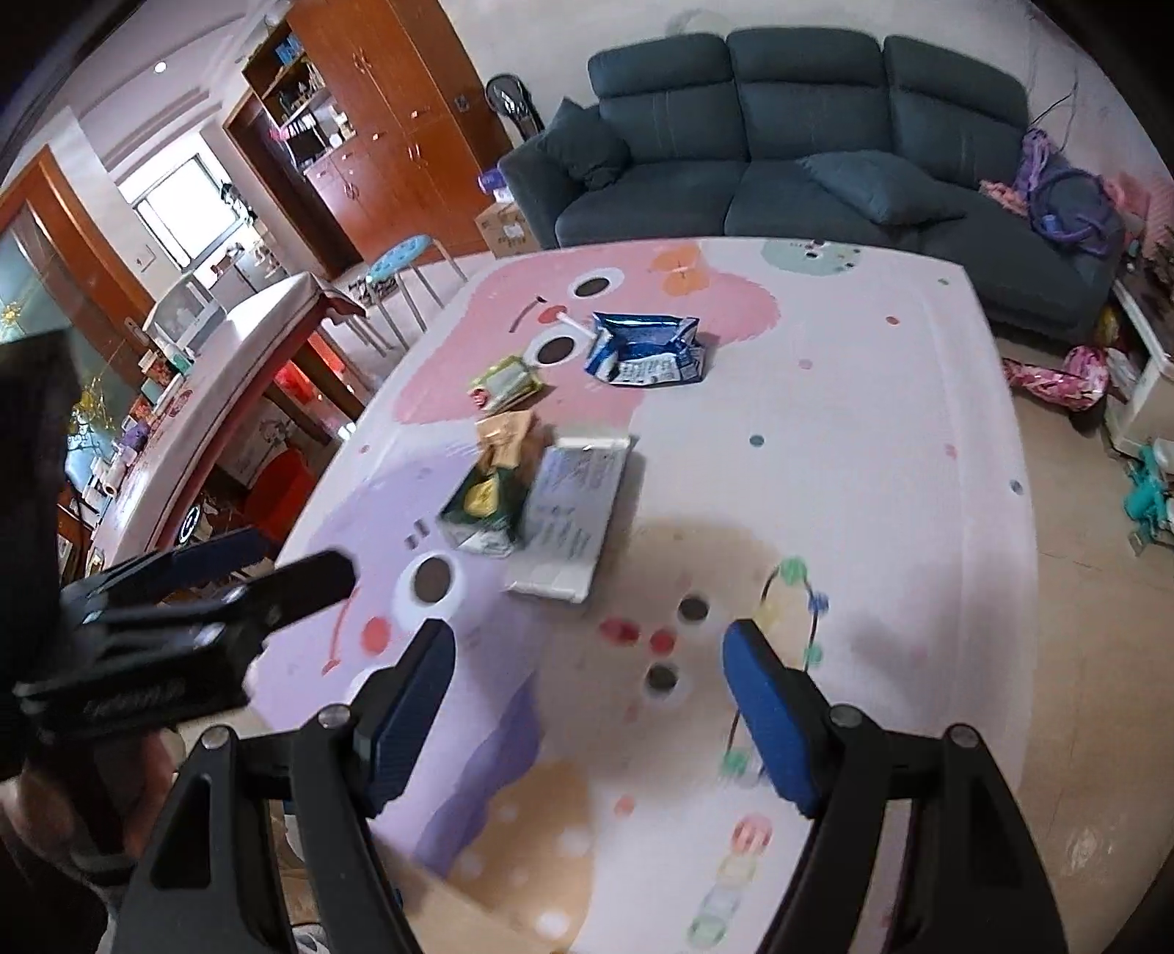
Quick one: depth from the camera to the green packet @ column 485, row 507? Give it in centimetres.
29.9 cm.
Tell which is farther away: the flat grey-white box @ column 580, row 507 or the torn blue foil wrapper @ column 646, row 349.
The torn blue foil wrapper.
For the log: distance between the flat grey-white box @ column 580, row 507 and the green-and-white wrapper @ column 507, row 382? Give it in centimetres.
17.1 cm.
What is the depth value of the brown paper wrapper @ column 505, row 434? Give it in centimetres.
32.6 cm.
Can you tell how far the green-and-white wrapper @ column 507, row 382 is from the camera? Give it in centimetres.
39.7 cm.
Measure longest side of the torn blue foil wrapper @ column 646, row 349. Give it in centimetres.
9.7 cm.
